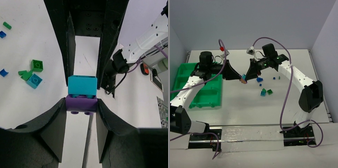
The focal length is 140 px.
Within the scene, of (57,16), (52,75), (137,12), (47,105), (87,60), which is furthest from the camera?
(137,12)

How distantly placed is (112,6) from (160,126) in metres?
0.850

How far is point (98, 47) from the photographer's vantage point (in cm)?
71.3

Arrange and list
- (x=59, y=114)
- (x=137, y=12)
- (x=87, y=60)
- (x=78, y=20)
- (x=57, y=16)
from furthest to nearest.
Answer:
(x=137, y=12)
(x=87, y=60)
(x=78, y=20)
(x=57, y=16)
(x=59, y=114)

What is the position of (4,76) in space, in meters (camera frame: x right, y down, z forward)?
(-0.217, -0.020, 0.375)

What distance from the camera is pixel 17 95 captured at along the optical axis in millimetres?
378

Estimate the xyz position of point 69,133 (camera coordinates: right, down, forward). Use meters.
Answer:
(-0.045, 0.153, 0.426)

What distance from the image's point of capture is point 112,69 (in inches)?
23.60

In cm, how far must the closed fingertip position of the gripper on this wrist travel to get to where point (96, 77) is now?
3.4

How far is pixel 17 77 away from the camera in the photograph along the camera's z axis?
1.308ft

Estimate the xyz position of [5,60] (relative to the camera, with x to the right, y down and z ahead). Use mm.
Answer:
(-225, -68, 397)

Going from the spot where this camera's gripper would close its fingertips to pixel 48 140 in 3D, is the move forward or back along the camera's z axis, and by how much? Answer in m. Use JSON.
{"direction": "back", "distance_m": 0.072}

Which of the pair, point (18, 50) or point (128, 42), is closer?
point (18, 50)

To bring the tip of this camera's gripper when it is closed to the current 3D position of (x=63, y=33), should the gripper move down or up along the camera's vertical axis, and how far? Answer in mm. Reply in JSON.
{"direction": "up", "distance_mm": 71}

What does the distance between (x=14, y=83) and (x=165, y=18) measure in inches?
18.17

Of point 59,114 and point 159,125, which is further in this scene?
point 159,125

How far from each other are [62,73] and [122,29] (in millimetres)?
488

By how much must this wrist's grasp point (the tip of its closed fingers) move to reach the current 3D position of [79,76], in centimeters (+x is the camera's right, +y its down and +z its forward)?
(-0.2, -2.7, 0.5)

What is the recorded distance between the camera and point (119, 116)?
1.997 feet

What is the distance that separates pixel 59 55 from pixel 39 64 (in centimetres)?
10.6

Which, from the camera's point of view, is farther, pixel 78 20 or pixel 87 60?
pixel 87 60

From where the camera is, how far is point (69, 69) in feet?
0.529

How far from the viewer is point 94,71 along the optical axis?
2.012ft

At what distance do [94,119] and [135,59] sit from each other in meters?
0.272

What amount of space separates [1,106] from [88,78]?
296mm

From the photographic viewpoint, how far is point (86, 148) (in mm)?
440

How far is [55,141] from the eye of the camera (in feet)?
0.303
